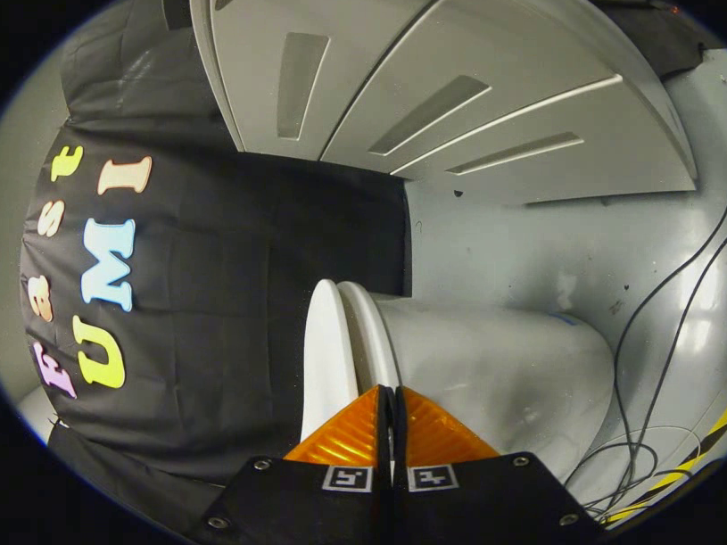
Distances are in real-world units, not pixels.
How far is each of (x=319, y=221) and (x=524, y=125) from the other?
3.172 ft

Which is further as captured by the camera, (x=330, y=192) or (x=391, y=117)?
(x=330, y=192)

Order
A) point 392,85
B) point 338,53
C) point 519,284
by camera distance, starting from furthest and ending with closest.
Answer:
point 519,284 → point 392,85 → point 338,53

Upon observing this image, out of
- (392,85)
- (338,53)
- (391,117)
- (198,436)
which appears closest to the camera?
(338,53)

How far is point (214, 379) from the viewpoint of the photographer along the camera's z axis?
90.4 cm

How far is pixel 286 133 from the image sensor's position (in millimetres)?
317

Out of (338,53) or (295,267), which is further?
(295,267)

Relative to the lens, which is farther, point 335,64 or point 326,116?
point 326,116

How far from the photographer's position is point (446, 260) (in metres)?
0.954

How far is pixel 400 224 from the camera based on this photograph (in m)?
1.236

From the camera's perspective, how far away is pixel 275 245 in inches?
41.18

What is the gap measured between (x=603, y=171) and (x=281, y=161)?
3.695 ft

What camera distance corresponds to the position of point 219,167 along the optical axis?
1.007 meters

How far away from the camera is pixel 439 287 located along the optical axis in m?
1.001

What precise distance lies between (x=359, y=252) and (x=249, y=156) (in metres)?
0.654

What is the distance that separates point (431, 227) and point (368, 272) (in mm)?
313

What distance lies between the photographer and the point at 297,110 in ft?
0.814

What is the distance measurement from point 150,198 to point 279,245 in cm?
60.6

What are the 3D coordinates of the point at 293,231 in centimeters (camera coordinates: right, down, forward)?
(-26.5, -17.6, 107.5)

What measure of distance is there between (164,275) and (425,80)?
1.084 m

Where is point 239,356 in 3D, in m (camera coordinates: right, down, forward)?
(-0.450, 0.343, 0.947)

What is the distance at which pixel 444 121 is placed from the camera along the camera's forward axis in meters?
0.237

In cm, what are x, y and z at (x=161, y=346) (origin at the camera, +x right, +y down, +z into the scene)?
(-75.2, 31.3, 86.2)
